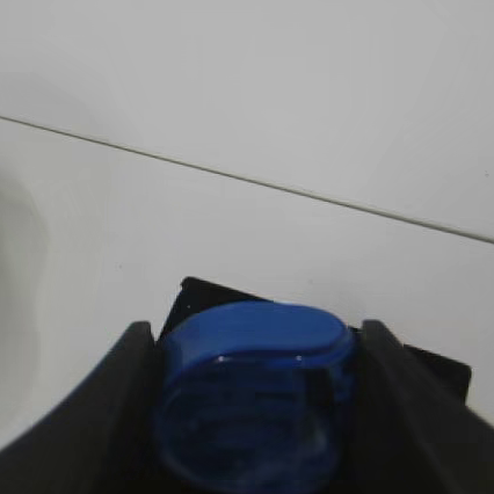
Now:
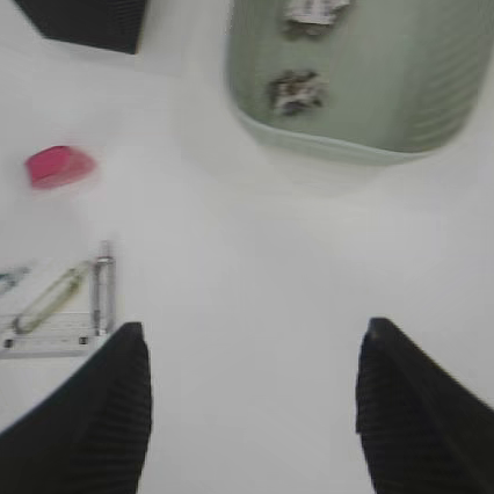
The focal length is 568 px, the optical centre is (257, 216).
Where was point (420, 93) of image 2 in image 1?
out of view
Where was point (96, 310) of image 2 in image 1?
out of view
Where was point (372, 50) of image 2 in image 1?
out of view
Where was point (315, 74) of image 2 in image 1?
out of view
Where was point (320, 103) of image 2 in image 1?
out of view
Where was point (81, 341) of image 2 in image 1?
out of view
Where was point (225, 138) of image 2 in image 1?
out of view
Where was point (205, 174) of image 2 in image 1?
out of view
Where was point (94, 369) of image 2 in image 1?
on the gripper
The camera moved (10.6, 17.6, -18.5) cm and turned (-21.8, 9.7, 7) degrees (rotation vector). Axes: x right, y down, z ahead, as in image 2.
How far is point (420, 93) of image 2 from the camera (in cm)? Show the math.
Same point in image 1: out of view, so can't triangulate
Estimated depth ≈ 41.4 cm
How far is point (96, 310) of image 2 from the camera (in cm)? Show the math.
Same point in image 1: out of view, so can't triangulate
Estimated depth ≈ 39.2 cm
